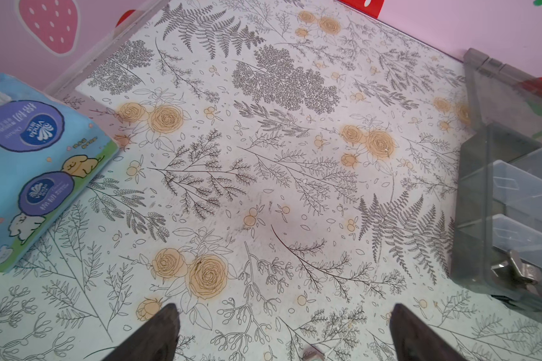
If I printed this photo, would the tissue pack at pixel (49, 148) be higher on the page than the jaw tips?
Yes.
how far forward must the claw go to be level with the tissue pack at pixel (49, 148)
Looks like 11.5 centimetres.
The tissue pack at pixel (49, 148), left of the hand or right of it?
For the tissue pack at pixel (49, 148), it's left.
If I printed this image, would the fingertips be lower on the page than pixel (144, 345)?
No.
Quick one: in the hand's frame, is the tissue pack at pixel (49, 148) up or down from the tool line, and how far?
It's 3.8 centimetres up.
